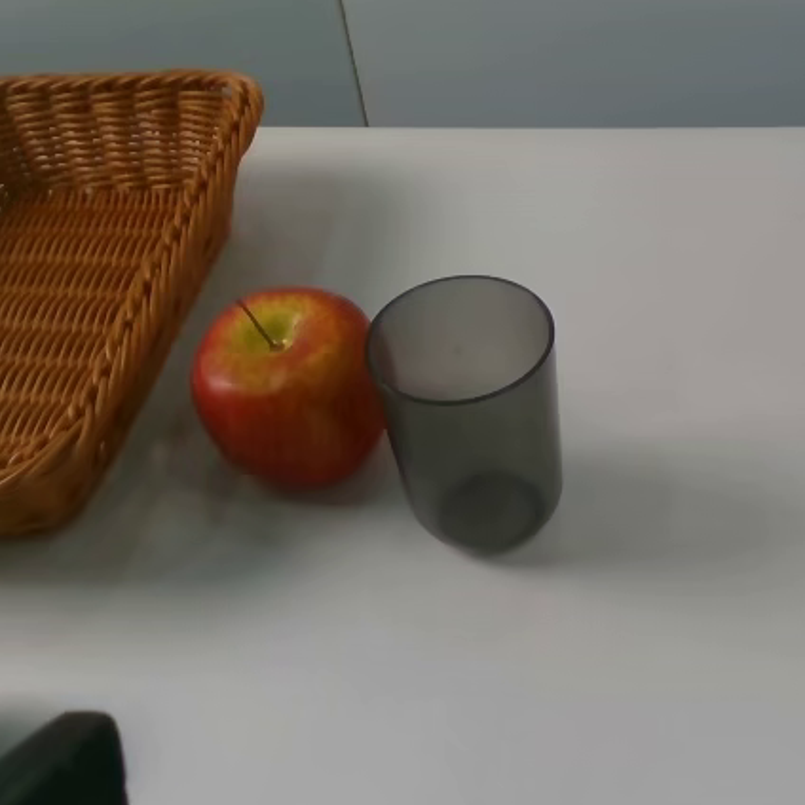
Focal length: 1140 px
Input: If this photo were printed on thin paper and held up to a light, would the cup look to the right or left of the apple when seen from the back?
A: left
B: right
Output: A
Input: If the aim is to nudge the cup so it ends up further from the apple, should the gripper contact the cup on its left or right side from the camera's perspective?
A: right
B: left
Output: B
